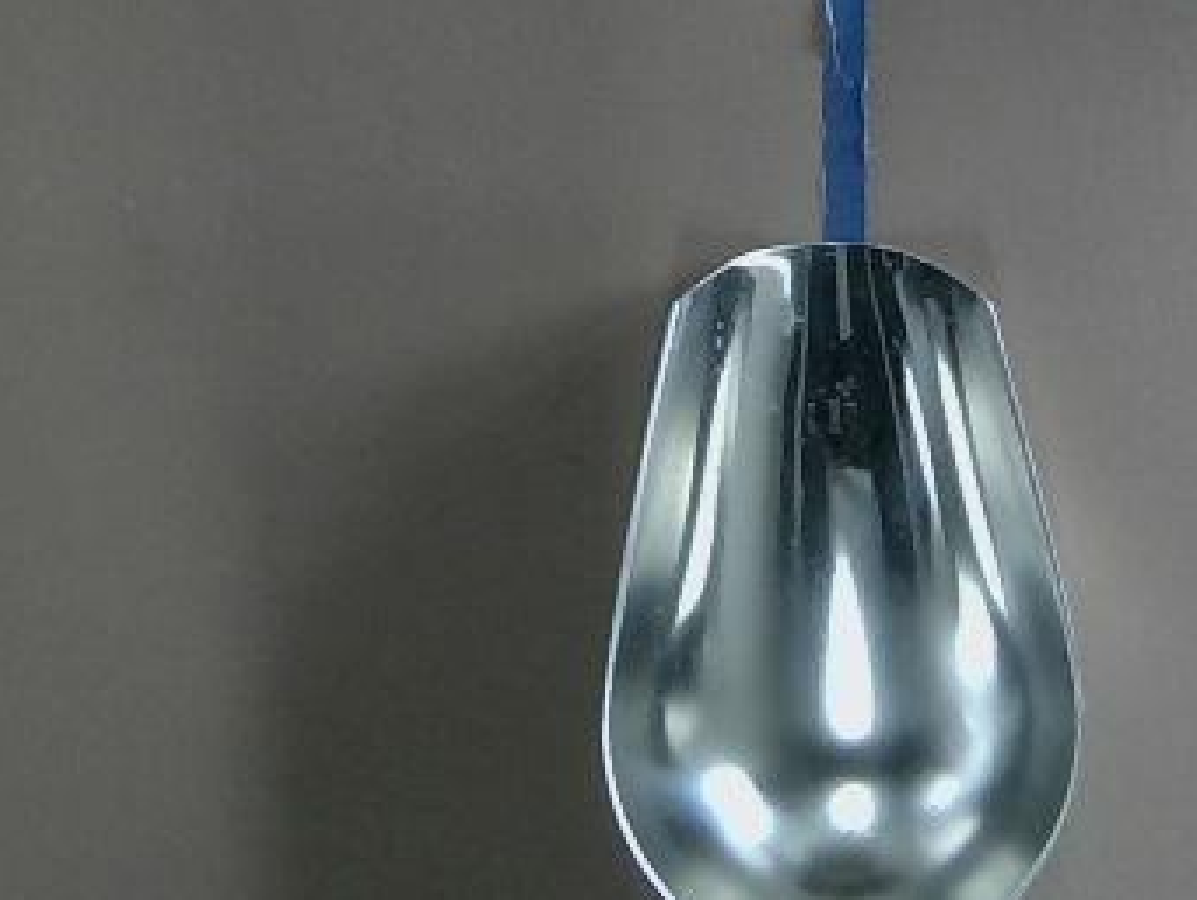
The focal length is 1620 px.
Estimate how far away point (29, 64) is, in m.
0.368
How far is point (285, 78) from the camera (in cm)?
36.7
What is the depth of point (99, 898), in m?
0.371
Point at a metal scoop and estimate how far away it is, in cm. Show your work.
Position in the image: (841, 688)
Edge pixels: (610, 663), (1069, 663)
Size in the image = 1069 − 610 = 459 px
Real size ≈ 9.4 cm
Distance from the camera = focal length × real size ÷ size in the image = 1620 × 9.4 ÷ 459 = 33.2 cm
